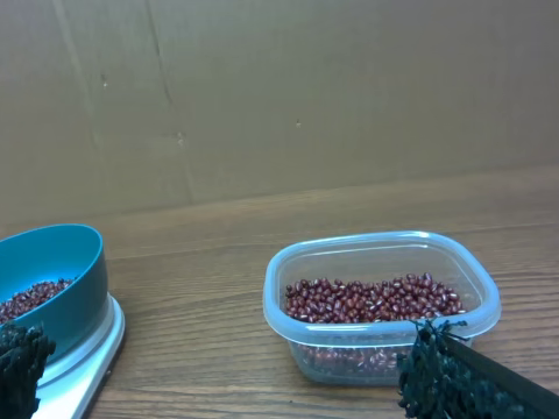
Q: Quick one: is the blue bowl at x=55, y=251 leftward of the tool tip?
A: Yes
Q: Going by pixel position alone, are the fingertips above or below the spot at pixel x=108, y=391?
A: Above
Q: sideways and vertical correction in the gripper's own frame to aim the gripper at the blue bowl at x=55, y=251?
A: Left by 191 mm; down by 142 mm
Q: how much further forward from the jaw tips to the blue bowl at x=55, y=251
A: 279 mm
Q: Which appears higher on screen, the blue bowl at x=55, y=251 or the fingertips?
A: The blue bowl at x=55, y=251
